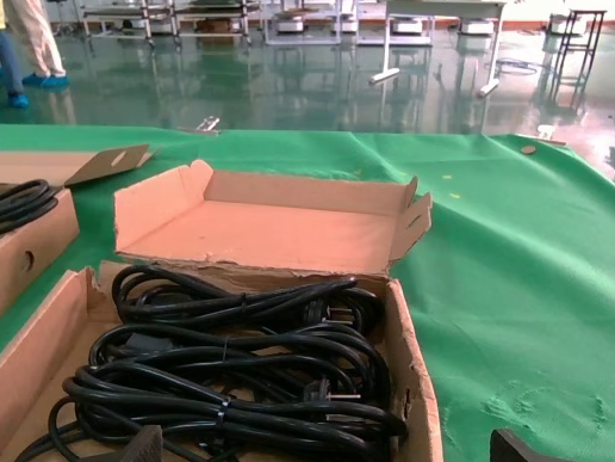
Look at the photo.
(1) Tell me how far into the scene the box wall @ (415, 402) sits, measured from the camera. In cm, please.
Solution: 23.8 cm
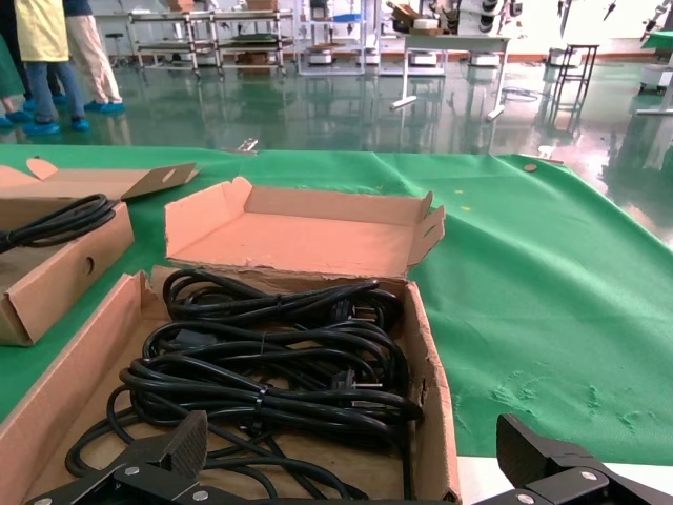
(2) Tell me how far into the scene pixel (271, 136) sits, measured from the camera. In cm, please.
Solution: 311.2 cm
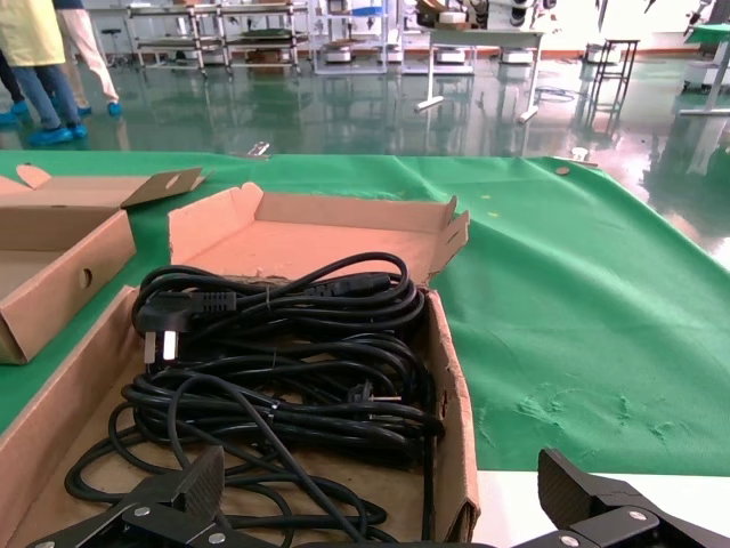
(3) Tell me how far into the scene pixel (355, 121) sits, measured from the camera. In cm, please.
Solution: 340.9 cm
